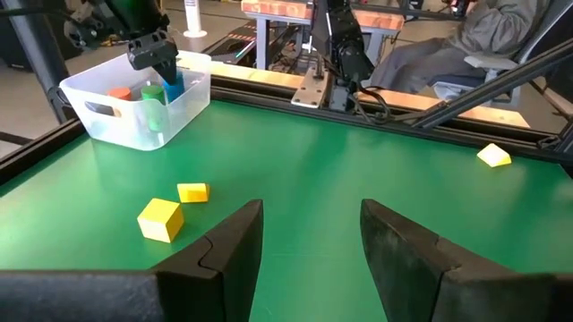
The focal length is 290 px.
Prompt: If you stood opposite the camera facing the lens, which side is the yellow cube at pixel column 159, row 219 on, right or left?
Response: right

Prompt: Using a heat-style depth colormap where near is light and far is dark, would the small yellow block at pixel column 492, row 155 or the yellow cube at pixel column 159, row 219 be the darker patch? Answer the small yellow block at pixel column 492, row 155 or the yellow cube at pixel column 159, row 219.
Response: the small yellow block

Prompt: If you listed the objects in the order a Hebrew reader scans a line, which comes last, the yellow cube at pixel column 159, row 219 or the small yellow block at pixel column 492, row 155?
Response: the yellow cube

